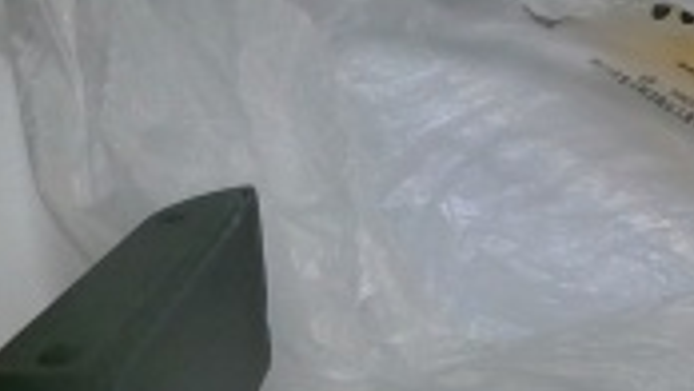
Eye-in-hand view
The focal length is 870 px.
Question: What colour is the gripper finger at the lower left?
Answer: It is a dark greenish grey, almost black.

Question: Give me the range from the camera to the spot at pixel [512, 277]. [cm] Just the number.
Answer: 20.3

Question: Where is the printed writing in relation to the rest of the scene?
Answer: The printed writing is on the material in the upper right corner, next to the shiny, wrinkled area.

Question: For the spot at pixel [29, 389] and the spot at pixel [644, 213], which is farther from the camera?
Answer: spot at pixel [644, 213]

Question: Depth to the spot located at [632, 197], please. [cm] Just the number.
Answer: 20.9

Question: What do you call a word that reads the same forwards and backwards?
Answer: A palindrome

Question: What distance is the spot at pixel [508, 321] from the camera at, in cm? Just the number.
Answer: 19.5

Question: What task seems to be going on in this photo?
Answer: The gripper seems to be reaching toward or handling some crinkly plastic, though the exact task isn't clear.

